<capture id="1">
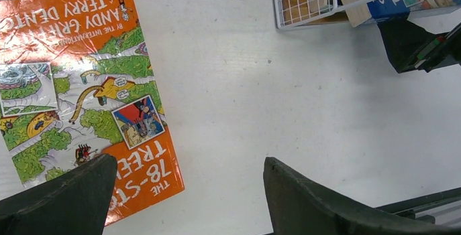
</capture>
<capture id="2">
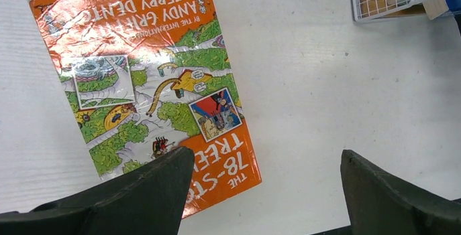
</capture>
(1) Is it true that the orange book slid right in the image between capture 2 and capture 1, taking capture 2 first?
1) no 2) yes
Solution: 1
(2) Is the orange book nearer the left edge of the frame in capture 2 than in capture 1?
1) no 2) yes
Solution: 1
